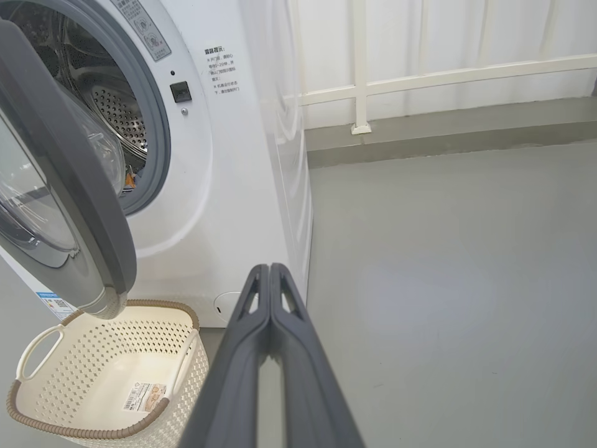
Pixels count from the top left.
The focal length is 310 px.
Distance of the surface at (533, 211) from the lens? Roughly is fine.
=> The camera is 72 cm from the surface at (533, 211).
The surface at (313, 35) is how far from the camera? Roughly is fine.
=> Close to 89 cm.
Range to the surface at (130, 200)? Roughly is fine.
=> That's 42 cm.
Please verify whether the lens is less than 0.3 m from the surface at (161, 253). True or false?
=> false
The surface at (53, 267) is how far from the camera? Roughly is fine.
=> Roughly 38 cm.
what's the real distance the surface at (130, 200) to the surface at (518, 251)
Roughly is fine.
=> Somewhere around 71 cm.
